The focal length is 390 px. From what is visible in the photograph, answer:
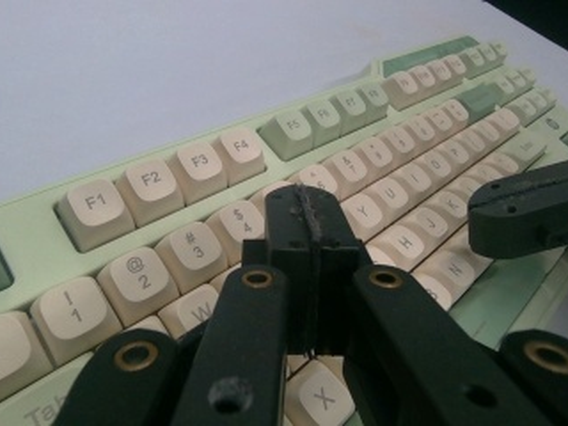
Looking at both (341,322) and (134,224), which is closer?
(341,322)

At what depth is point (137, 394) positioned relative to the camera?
4.9 centimetres

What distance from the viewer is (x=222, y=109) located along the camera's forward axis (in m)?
0.217

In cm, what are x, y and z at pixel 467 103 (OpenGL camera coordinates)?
(10.3, 6.2, -22.4)

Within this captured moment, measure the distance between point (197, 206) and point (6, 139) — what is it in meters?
0.103

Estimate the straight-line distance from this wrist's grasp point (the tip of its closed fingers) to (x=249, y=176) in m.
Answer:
0.043

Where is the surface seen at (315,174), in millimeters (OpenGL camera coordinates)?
(12, 15, -152)

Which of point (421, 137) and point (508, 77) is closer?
point (421, 137)

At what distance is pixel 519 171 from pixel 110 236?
0.665ft

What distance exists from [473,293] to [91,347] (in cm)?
13.3

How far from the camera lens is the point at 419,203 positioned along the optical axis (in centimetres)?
17.5

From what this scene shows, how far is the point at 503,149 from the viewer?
0.714 feet

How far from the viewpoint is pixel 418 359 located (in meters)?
0.054

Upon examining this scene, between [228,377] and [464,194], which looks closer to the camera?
[228,377]

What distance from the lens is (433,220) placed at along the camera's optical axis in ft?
0.534

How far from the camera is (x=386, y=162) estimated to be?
0.171m

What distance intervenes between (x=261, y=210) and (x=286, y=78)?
0.481 feet

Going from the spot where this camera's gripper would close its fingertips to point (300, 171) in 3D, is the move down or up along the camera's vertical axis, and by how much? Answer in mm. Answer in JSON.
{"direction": "up", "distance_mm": 18}

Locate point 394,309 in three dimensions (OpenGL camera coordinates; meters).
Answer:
(0.018, -0.016, -0.064)

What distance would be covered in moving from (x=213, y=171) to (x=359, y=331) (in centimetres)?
8.2

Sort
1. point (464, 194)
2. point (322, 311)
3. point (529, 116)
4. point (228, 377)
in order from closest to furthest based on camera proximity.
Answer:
1. point (228, 377)
2. point (322, 311)
3. point (464, 194)
4. point (529, 116)

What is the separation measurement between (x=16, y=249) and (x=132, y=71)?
0.142m

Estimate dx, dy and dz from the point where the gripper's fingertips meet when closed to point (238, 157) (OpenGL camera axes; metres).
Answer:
(-0.019, 0.023, -0.030)

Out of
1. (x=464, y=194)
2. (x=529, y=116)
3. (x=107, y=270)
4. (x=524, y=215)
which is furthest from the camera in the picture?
(x=529, y=116)

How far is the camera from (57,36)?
0.703 ft

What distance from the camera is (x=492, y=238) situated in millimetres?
133

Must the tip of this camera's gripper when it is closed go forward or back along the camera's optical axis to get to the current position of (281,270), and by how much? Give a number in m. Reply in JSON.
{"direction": "back", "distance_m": 0.036}
